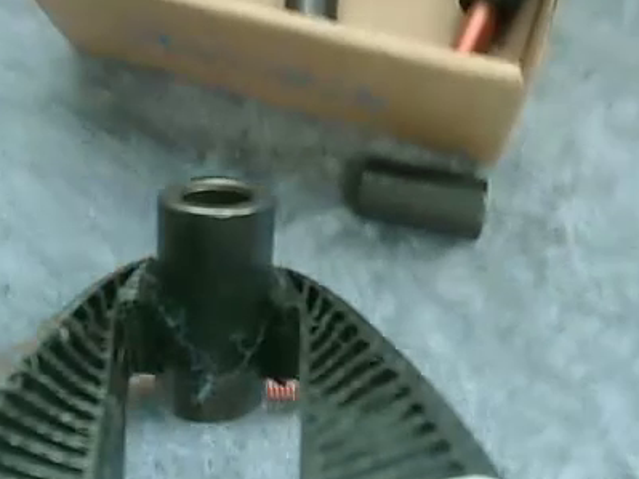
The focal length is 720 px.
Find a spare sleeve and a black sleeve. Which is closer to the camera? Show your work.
Spare sleeve: at (418, 196), depth ~ 20.1 cm
Black sleeve: at (215, 225), depth ~ 10.3 cm
Comparison: 10.3 < 20.1
Closer to the camera: black sleeve
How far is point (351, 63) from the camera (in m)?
0.189
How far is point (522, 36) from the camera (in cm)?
22.7
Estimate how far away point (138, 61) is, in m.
0.244
